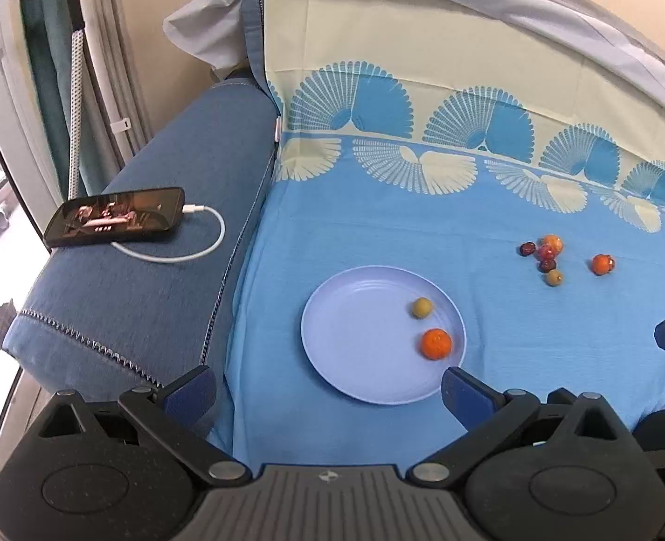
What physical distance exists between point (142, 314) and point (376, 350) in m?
0.263

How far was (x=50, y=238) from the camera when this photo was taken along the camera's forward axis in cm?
27.9

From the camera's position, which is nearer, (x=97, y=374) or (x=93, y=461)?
(x=93, y=461)

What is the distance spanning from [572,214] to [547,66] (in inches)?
13.35

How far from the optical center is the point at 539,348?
403 millimetres

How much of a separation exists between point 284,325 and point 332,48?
55.6cm

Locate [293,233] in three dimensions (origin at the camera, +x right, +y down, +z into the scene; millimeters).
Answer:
(-62, -59, 550)

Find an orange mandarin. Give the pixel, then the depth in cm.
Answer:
(436,343), 38.4 cm

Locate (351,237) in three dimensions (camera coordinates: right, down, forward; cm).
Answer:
(3.1, -5.3, 55.3)

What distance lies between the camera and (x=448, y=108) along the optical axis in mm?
662

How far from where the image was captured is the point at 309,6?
0.555 meters

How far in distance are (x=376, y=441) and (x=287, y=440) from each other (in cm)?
9.4

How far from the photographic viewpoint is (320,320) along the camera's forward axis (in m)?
0.423

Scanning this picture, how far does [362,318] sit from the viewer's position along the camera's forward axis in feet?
1.424

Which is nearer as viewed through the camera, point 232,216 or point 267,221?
point 232,216

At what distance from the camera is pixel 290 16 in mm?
570

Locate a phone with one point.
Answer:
[115,216]

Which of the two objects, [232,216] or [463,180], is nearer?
[232,216]

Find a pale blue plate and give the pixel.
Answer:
(356, 342)

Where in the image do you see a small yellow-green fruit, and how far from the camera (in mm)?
[422, 307], 428 mm

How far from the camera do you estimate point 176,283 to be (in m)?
0.318
